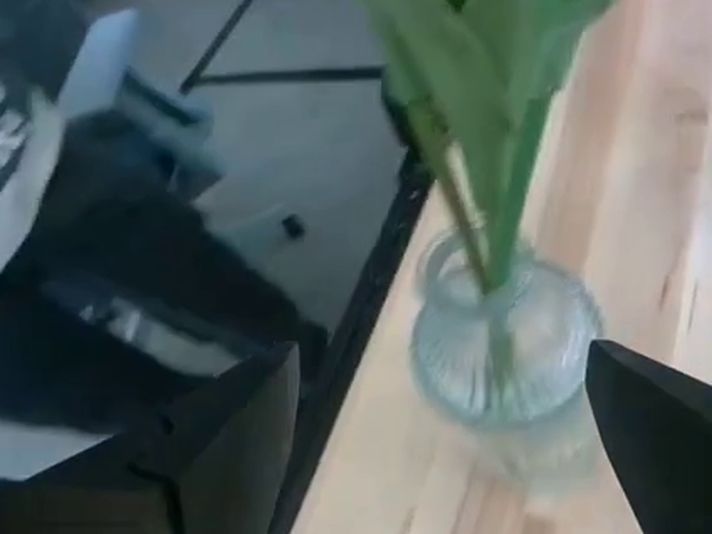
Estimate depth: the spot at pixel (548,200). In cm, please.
Approximately 28.6 cm
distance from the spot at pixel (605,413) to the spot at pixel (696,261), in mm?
Approximately 182 mm
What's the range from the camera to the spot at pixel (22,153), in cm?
Approximately 45.6 cm
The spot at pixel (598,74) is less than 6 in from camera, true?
No
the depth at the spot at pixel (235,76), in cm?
Approximately 215.2 cm
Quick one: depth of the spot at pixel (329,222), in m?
Approximately 1.518 m
